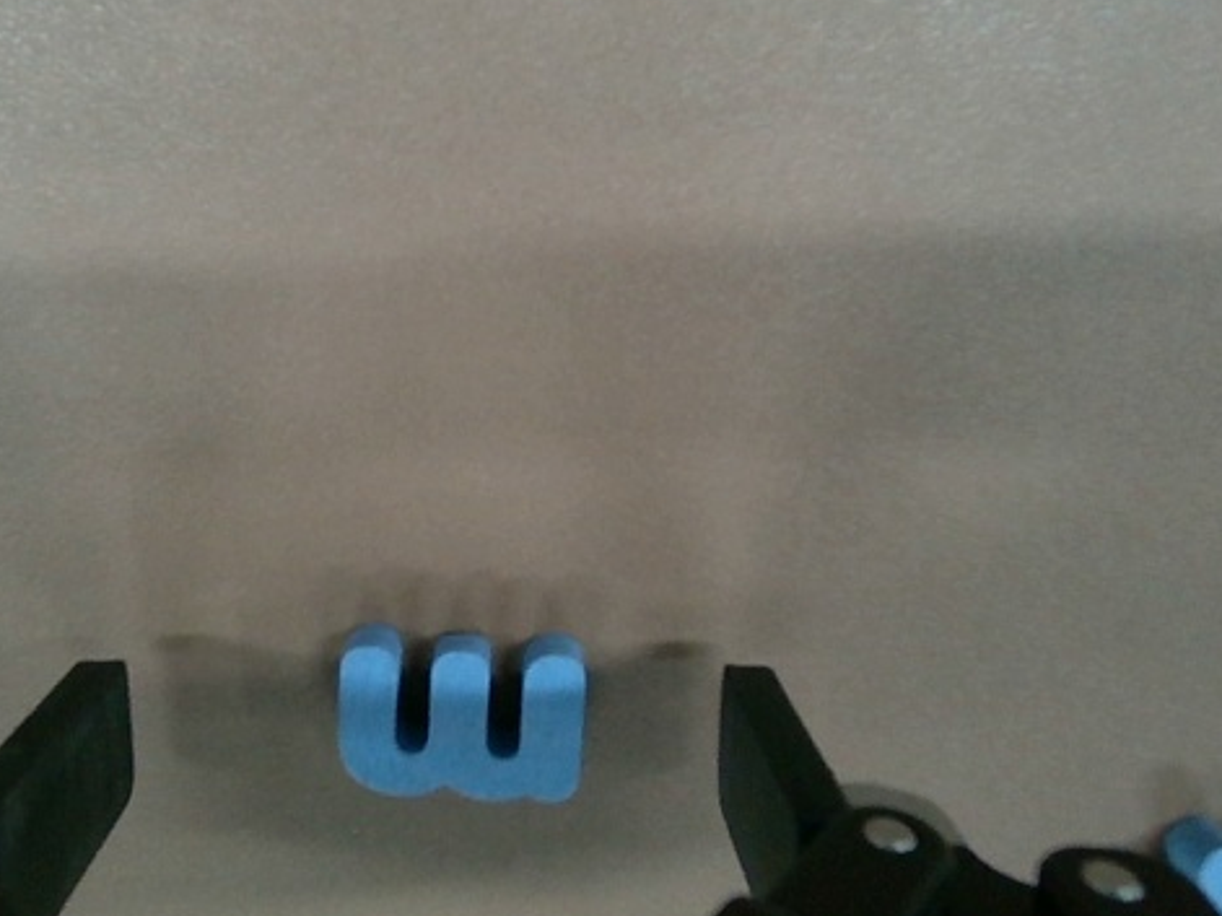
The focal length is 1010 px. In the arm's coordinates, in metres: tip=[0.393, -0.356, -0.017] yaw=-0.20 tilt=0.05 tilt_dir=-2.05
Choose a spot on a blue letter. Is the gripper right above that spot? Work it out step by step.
Blue letter: pixel (460, 717)
Spot straight below the gripper: (425, 723)
Offset right in the picture ≈ 0.007 m
Offset up in the picture ≈ 0.011 m
Picture right, in the arm's axes = (cos(yaw), sin(yaw)) = (cos(-0.20), sin(-0.20)) = (0.980, -0.199)
Picture up, in the arm's axes = (-sin(yaw), cos(yaw)) = (0.199, 0.980)
Move = offset right × picture right + offset up × picture up = 0.007 × (0.980, -0.199) + 0.011 × (0.199, 0.980) = (0.009, 0.009) m
New position = tip + move = (0.393, -0.356) + (0.009, 0.009) = (0.402, -0.347) m
Length of the move = √(0.009² + 0.009²) = 0.013 m
Lined up (within 0.02 m)? 0.013 < 0.02, so yes
